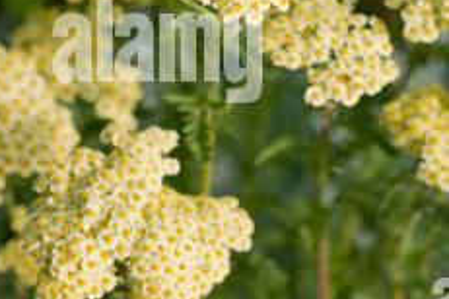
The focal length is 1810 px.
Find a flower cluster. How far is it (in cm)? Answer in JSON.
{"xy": [127, 232], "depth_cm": 51.2}
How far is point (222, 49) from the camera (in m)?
0.555
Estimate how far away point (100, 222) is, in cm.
51.5
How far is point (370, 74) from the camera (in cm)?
52.9
